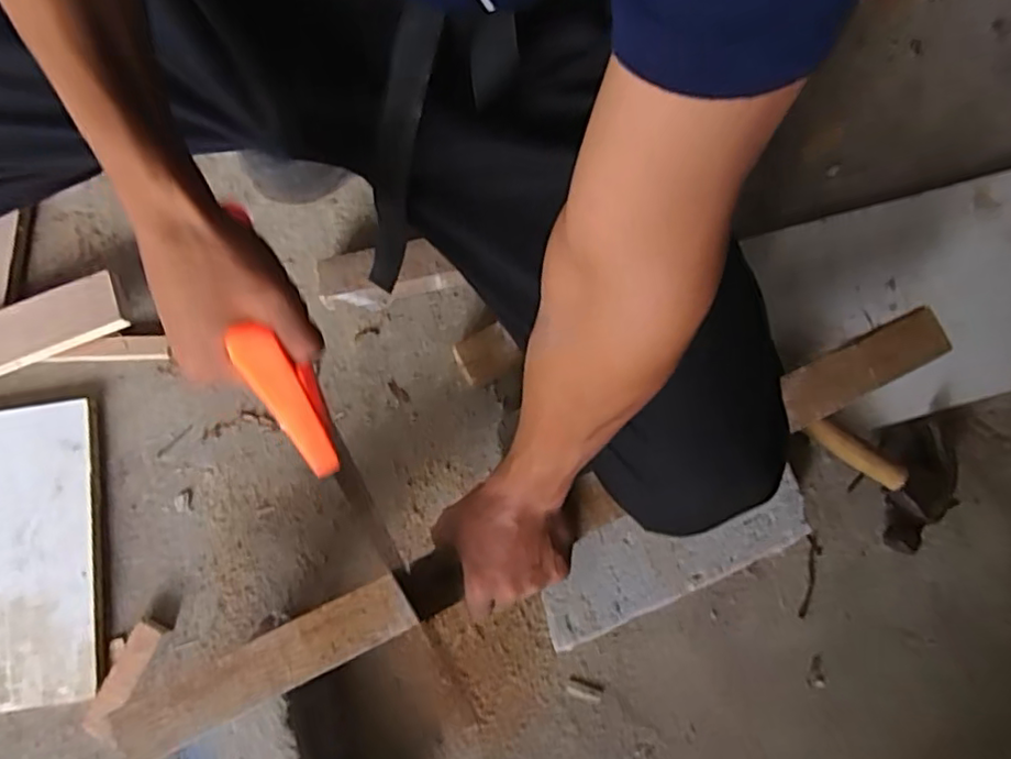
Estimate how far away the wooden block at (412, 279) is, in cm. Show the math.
Edge pixels: (319, 297), (456, 269)
Real size ≈ 14.0 cm
Size in pixels = √((456 − 319)² + (297 − 269)²) = 140 px
Focal length ≈ 660 px
Distance from the camera = focal length × real size ÷ size in pixels = 660 × 14.0 ÷ 140 = 66.0 cm
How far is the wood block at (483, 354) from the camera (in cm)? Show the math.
Edge pixels: (461, 373), (515, 343)
Real size ≈ 6.1 cm
Size in pixels = √((515 − 461)² + (373 − 343)²) = 62 px
Distance from the camera = focal length × real size ÷ size in pixels = 660 × 6.1 ÷ 62 = 64.9 cm
